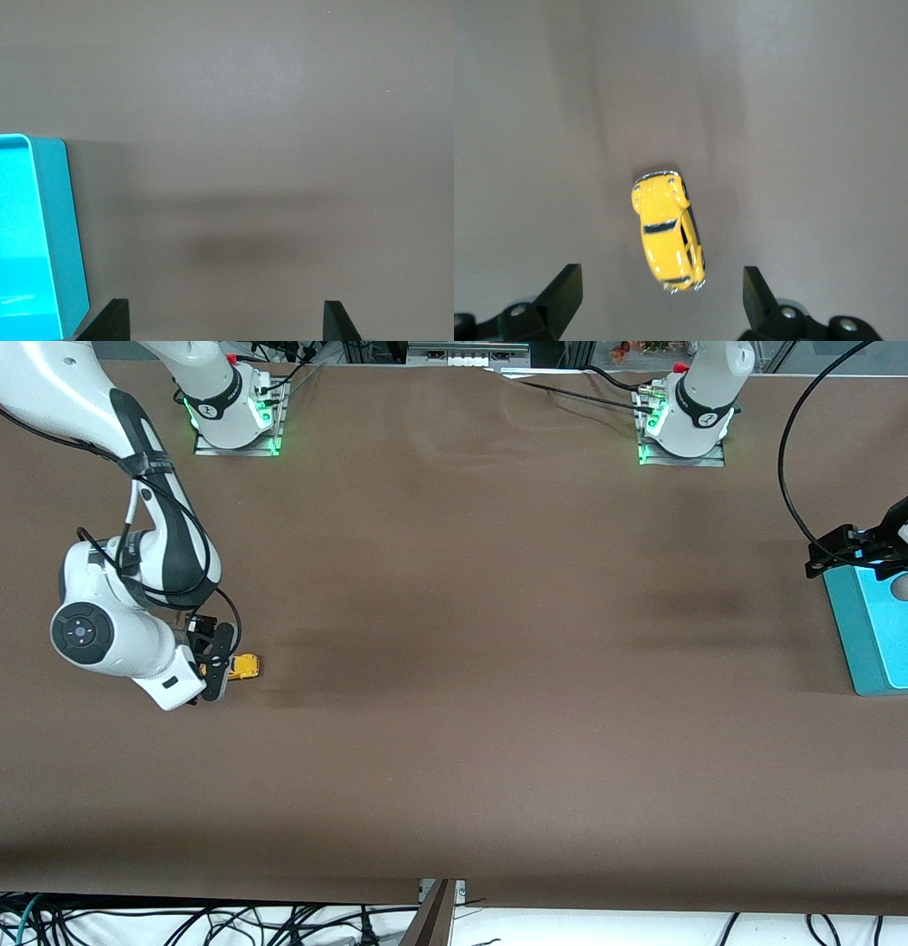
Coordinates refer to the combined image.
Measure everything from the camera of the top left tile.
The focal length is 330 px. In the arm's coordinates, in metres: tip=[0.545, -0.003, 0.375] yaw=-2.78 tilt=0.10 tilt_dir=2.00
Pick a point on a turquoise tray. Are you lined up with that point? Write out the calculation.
Turquoise tray: at (65, 228)
Going straight down, the gripper lands at: (240, 175)
Error right in the image ≈ -0.273 m
Error up in the image ≈ -0.070 m
Image right, in the arm's axes = (cos(yaw), sin(yaw)) = (cos(-2.78), sin(-2.78)) = (-0.935, -0.354)
Image up, in the arm's axes = (-sin(yaw), cos(yaw)) = (0.354, -0.935)
Move = error right * image right + error up * image up = -0.273 * (-0.935, -0.354) + (-0.070) * (0.354, -0.935) = (0.230, 0.162) m
Goal = tip + move = (0.545, -0.003) + (0.230, 0.162) = (0.775, 0.159) m
Distance to move = sqrt(0.230^2 + 0.162^2) = 0.281 m
Lined up (within 0.02 m)? 0.281 >= 0.02, so no
